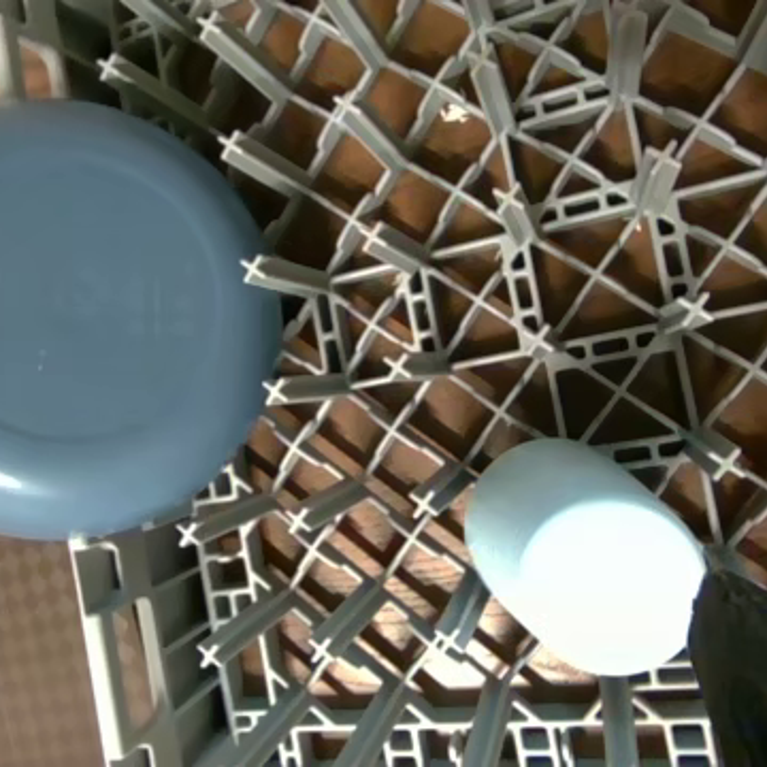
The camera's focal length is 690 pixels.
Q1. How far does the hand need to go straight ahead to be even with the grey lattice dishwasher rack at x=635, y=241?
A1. About 0.241 m, forward only.

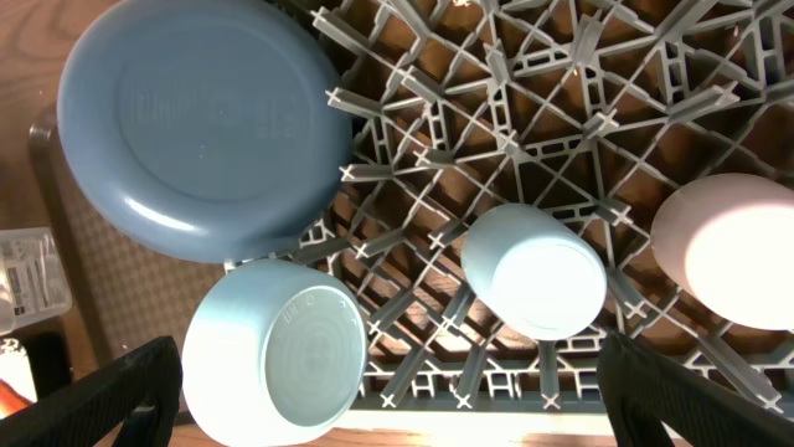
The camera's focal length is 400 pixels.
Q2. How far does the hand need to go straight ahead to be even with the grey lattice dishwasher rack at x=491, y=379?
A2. About 0.178 m, forward only.

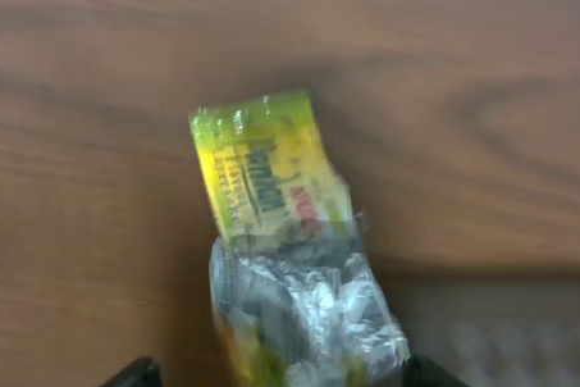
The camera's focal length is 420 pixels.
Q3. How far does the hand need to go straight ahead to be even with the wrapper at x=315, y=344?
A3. About 0.035 m, forward only.

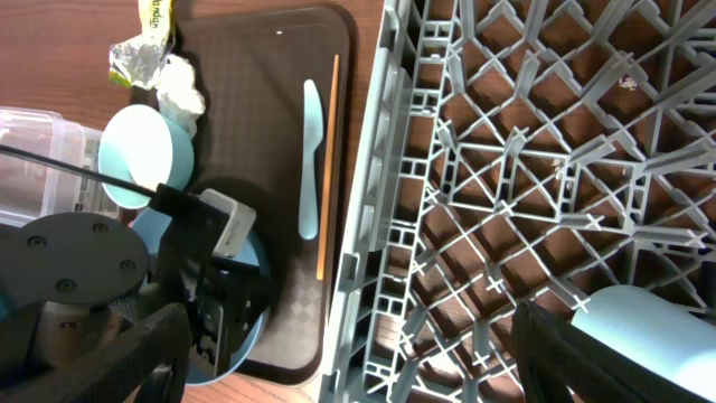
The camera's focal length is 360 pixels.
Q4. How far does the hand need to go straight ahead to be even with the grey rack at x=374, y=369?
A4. About 0.182 m, forward only.

